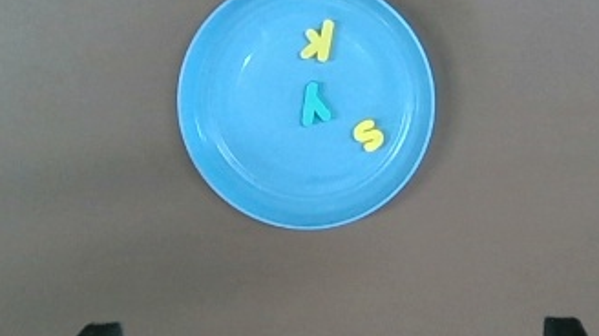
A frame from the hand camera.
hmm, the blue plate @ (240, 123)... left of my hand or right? Easy: left.
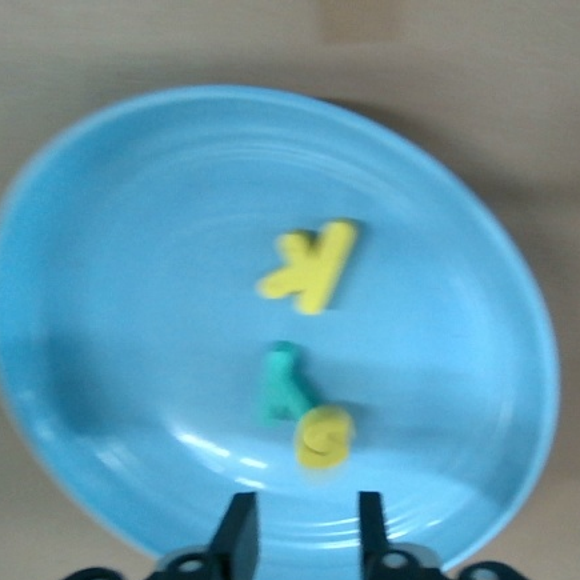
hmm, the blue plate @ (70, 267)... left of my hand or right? Easy: left.
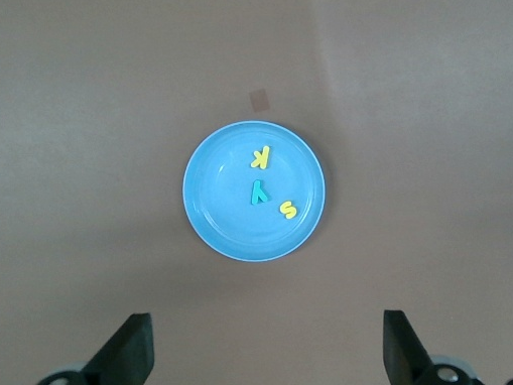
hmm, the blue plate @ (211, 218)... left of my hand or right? Easy: left.
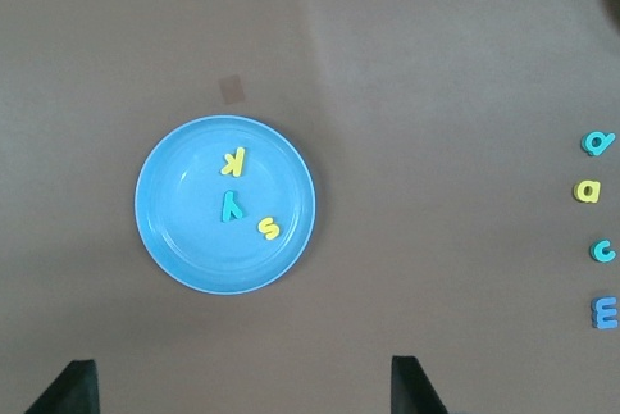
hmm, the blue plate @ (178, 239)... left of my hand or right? Easy: left.
